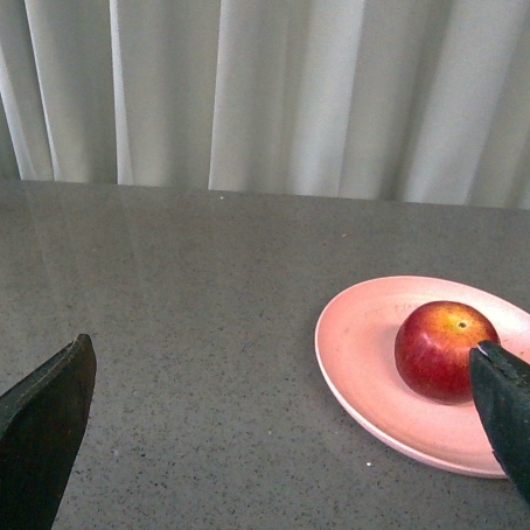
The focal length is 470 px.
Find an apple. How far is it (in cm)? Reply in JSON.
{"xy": [440, 346], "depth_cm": 35.2}
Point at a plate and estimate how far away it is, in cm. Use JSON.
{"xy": [376, 368], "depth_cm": 41.5}
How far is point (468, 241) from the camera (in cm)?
61.8
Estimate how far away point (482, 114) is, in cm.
63.3
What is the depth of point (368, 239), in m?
0.620
